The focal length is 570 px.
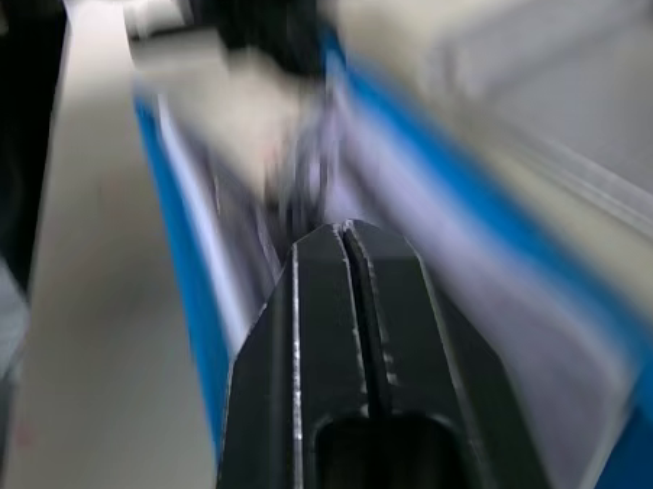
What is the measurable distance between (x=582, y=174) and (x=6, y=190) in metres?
0.779

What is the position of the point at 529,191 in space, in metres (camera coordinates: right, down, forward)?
(0.083, -0.022, 0.240)

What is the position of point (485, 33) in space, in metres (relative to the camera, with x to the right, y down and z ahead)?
(0.081, -0.107, 0.287)

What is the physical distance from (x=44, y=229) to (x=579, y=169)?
25.5 cm

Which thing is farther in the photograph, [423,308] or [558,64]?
[558,64]

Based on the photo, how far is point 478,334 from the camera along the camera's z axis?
0.220 ft

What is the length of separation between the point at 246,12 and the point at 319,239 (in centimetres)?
18.5

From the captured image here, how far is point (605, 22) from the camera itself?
323mm

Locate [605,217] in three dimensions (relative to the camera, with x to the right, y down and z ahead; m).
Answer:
(0.107, -0.011, 0.225)

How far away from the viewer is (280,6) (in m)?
0.233

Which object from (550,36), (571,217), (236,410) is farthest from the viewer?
(550,36)

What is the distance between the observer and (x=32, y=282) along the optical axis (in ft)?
0.848

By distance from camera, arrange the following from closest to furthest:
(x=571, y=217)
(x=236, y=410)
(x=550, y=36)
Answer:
(x=236, y=410) < (x=571, y=217) < (x=550, y=36)

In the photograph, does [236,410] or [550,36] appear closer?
[236,410]

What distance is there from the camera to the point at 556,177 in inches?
9.59

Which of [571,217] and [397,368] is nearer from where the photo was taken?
[397,368]

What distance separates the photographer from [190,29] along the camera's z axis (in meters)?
0.240

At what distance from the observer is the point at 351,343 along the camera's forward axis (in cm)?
6.2

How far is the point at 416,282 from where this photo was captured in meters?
0.070

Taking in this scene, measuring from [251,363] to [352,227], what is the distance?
2.8cm

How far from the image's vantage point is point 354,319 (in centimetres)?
6.5

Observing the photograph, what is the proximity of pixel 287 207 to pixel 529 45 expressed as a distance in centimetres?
21.2

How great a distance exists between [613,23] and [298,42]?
205 millimetres
